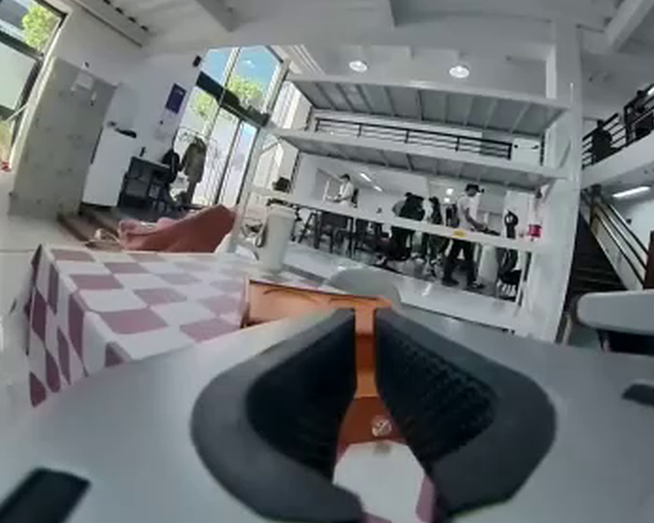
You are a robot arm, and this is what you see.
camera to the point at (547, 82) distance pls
1.61 metres
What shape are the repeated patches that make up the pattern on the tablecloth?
Squares
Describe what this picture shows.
A gripper with two black fingers is held in front of an orange object beside a checkered tablecloth, with white shelving and several people in a bright, large indoor space behind.
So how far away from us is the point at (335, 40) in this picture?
2.14 metres
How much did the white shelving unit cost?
The photo doesn't show its price, so I can't tell.
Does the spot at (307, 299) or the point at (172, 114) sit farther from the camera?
the point at (172, 114)
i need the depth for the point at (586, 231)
4.31 metres
